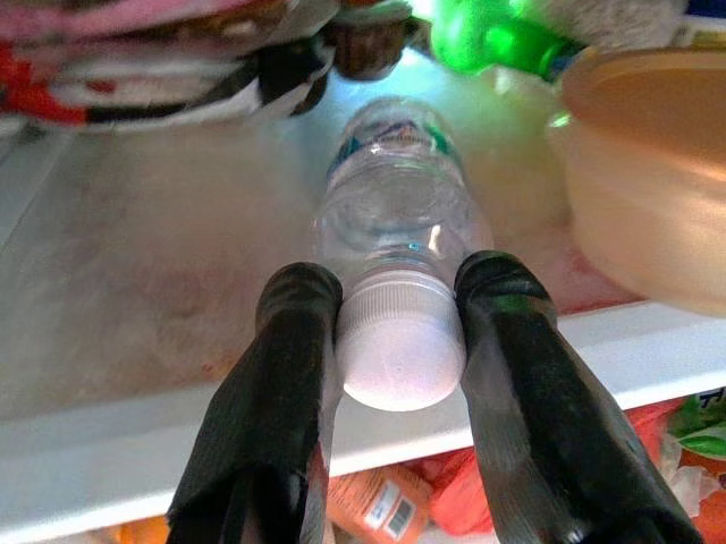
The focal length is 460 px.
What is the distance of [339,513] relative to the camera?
27.5 centimetres

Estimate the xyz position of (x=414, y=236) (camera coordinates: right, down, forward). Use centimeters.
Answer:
(1.3, -1.0, 13.4)

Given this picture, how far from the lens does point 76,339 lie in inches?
6.17

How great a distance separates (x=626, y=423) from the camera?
0.061 m

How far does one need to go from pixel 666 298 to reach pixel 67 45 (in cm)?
30.9

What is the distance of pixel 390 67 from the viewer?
1.112ft

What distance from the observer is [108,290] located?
17.5 cm

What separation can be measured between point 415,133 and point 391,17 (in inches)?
6.52

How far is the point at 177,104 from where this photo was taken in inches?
10.54

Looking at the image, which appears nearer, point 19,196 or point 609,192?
point 609,192

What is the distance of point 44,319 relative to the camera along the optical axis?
0.544ft

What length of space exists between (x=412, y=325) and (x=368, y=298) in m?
0.011

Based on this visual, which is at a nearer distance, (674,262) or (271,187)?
(674,262)

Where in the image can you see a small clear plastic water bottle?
(398, 217)

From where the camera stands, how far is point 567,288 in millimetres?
170

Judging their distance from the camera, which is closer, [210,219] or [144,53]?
[210,219]

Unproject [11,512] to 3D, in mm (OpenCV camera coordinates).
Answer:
(-86, 58, 110)

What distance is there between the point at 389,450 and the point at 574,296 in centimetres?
9.2
